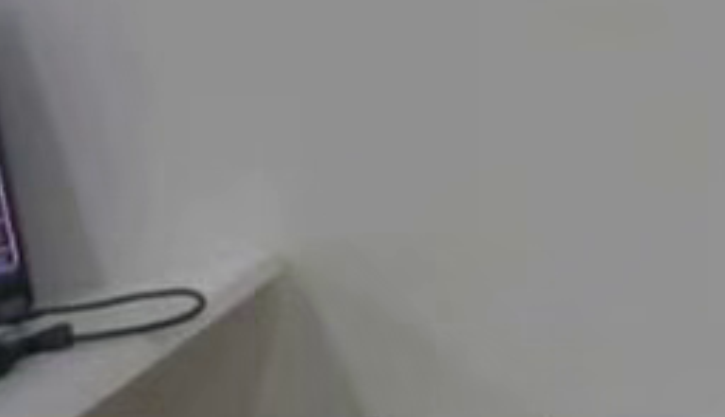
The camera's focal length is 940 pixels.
If you measured straight from the spot at pixel (174, 373) to the spot at pixel (290, 338) with a ruler, what would you get (centimetres)? Spell it out. Ten centimetres.
Estimate the distance from the camera to the spot at pixel (290, 338). Answer in centimetres. Spell it out. Seventy-three centimetres.
Could you figure out which of the spot at pixel (174, 373) and the spot at pixel (533, 131) is farther away? The spot at pixel (174, 373).
What's the distance to the spot at pixel (669, 392) from the camera position (centimetres)? Spell it out. Sixty-three centimetres.
Please tell me the depth of the spot at pixel (395, 78) as seen from the camera. Answer in centimetres. Spell it out. Sixty-seven centimetres.
How far off is the spot at pixel (593, 262) from whoever took this picture (centimetres)? Spell it out. Sixty-four centimetres.
Camera distance of the spot at pixel (290, 239) (centimetres)? Spell it out. Seventy-two centimetres.
